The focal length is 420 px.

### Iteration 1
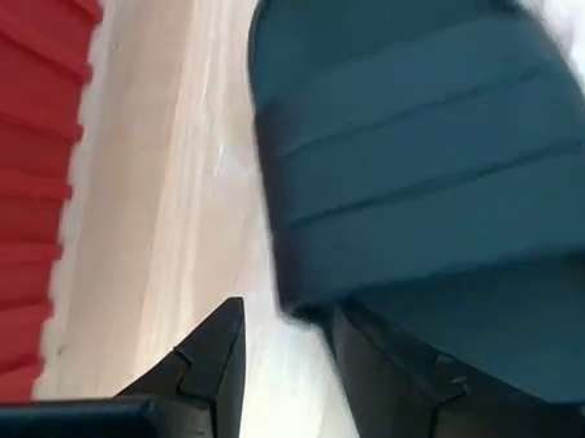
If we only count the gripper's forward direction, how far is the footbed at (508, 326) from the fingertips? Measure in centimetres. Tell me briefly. 1.1 cm from the fingertips.

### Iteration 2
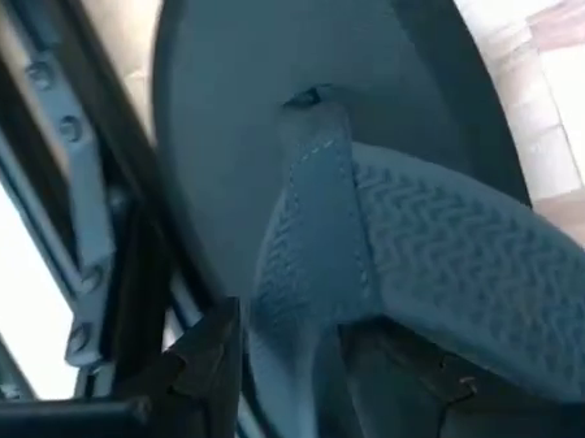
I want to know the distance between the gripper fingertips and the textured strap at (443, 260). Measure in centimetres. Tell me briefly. Estimated at 4.0 cm.
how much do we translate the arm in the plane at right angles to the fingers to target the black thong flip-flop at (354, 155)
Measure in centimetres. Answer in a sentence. Slide 1.2 cm to the right and 4.1 cm up.
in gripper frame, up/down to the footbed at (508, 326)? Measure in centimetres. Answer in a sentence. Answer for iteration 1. Offset is 1.2 cm down.
